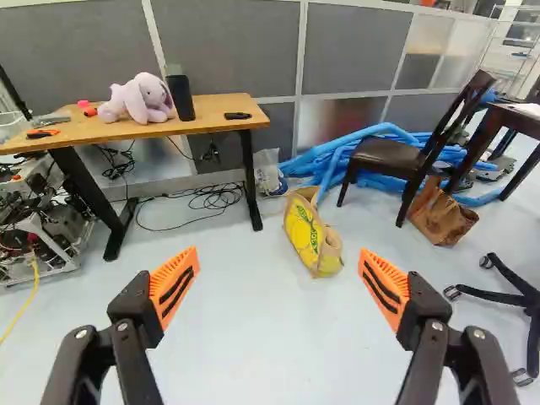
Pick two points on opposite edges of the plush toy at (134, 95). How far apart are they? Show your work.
Actual size: about 16.6 cm
Opposite edges: (133, 78), (137, 122)
Size in the image = sqrt((137 - 133)^2 + (122 - 78)^2) = 44 px
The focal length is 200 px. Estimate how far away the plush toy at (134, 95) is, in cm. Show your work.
Distance from the camera = focal length * actual size / size in the image = 200 * 16.6 / 44 = 75.5 cm
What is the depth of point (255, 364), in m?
0.818
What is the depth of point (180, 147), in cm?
148.6
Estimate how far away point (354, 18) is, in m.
1.270
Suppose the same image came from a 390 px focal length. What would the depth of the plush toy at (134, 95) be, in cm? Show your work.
Distance from the camera = focal length * actual size / size in the image = 390 * 16.6 / 44 = 147.1 cm
